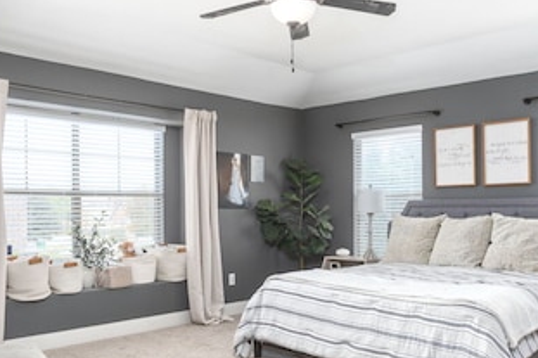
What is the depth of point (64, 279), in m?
4.70
